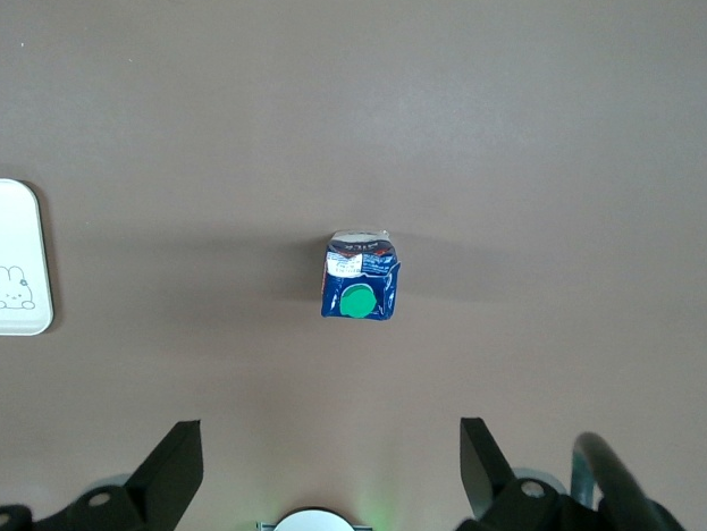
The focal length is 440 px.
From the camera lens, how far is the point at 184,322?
637 millimetres

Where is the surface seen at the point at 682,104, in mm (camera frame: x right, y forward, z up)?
(429, 561, 210)

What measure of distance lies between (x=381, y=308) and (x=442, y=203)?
22.9cm

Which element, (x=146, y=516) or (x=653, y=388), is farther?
(x=653, y=388)

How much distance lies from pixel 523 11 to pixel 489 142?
161 mm

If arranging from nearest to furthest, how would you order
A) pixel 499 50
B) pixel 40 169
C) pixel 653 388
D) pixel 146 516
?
pixel 146 516, pixel 499 50, pixel 40 169, pixel 653 388

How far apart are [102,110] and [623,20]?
0.675 meters

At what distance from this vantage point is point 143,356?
650 mm

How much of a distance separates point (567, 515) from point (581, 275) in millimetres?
583

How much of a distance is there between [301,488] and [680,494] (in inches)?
23.88

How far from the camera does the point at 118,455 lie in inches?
27.06

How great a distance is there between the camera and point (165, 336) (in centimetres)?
64.2

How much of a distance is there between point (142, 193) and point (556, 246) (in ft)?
1.882

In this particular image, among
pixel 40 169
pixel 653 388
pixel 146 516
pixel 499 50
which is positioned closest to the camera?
pixel 146 516

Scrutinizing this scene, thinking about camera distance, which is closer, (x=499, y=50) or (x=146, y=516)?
(x=146, y=516)

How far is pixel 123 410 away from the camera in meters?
0.670

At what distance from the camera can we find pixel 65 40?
0.556 m

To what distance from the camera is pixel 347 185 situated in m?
0.591

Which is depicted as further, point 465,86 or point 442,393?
point 442,393

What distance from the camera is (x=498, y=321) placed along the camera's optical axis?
0.630 metres

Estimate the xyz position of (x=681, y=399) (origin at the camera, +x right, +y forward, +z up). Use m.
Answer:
(0.499, 0.653, -0.205)

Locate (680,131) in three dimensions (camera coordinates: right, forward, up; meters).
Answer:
(0.432, 0.568, 0.178)

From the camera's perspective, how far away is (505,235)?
1.978 feet
